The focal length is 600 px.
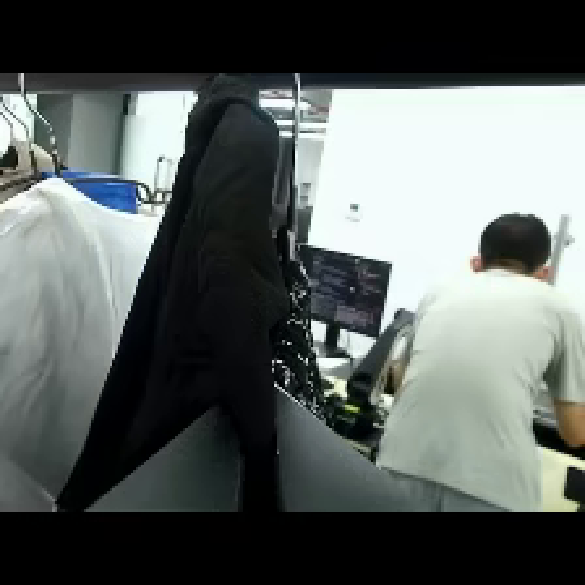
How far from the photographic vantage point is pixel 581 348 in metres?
1.386

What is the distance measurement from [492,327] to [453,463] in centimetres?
32.8

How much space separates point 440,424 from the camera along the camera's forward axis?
4.591 ft

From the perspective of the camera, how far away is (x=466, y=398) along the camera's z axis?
137.9 cm

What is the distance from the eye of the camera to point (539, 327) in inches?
54.47

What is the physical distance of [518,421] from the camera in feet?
4.461

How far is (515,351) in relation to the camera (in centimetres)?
137.7

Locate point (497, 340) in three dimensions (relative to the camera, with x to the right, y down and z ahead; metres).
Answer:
(0.565, 0.039, 1.387)

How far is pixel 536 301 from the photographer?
1403 mm

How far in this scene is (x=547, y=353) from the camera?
1385 mm

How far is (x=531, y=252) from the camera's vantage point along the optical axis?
1.491 m

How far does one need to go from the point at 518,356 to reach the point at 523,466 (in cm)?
24.6

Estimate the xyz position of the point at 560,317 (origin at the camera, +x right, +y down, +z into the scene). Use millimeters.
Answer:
(709, -16, 1389)

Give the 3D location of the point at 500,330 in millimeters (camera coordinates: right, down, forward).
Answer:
(573, 15, 1392)
